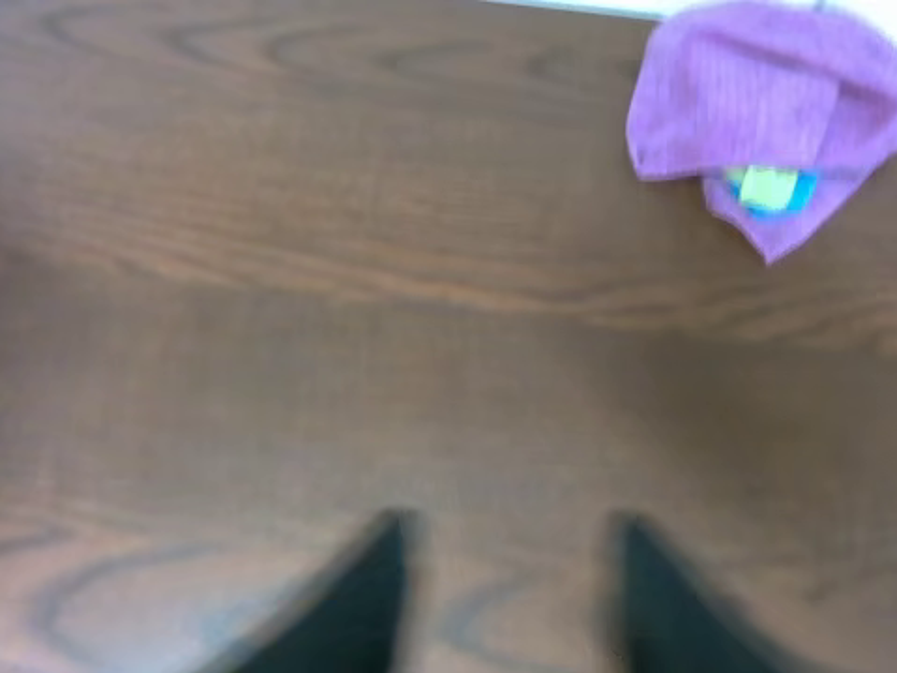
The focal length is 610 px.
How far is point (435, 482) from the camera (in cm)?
39.1
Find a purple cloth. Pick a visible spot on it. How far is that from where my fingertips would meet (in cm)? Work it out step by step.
Where the fingertips would meet: pixel (509, 558), depth ≈ 9.5 cm
Purple cloth: pixel (776, 87), depth ≈ 45.6 cm
Ahead = object depth - fingertip depth = 45.6 - 9.5 = 36.1 cm
Right of the fingertips ≈ 20.0 cm
Down from the fingertips ≈ -22.2 cm
Total distance = √(ahead² + right² + down²) = √(36.1² + 20.0² + (-22.2)²) = 46.9 cm
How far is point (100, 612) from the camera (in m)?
0.349
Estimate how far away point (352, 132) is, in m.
0.512
